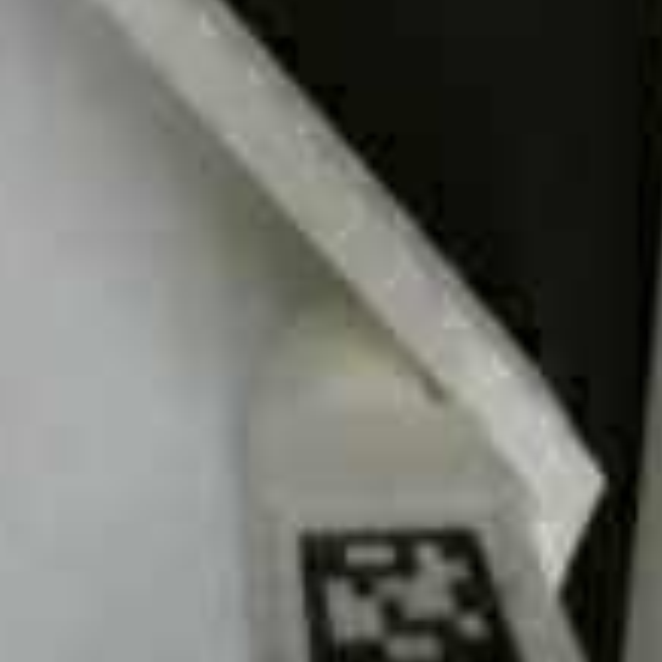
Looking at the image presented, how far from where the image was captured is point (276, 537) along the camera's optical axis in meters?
0.103

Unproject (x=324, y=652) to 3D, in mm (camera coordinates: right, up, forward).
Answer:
(-1, -17, 87)

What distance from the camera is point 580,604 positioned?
170 millimetres

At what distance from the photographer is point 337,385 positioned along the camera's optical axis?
0.137m

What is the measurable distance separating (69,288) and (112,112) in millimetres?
17

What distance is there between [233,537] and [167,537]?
0.036 feet

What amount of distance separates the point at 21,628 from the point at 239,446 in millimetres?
40

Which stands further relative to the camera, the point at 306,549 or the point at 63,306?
the point at 63,306

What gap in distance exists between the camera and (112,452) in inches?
6.17

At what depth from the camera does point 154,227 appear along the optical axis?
15.3cm

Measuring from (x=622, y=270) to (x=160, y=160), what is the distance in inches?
3.06

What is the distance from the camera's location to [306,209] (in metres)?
0.126

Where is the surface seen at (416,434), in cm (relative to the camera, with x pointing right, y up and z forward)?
(1.1, -0.7, 12.2)

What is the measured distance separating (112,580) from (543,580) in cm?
8.6

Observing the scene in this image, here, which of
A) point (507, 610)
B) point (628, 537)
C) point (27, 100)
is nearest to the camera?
point (507, 610)

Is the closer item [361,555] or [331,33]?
[361,555]

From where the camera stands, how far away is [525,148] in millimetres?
158

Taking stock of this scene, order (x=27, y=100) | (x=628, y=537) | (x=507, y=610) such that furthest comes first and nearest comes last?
1. (x=628, y=537)
2. (x=27, y=100)
3. (x=507, y=610)

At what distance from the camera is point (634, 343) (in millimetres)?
165

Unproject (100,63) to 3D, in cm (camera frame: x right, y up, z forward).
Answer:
(-3.5, 2.3, 14.8)

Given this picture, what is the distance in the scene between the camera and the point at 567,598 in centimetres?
17.0
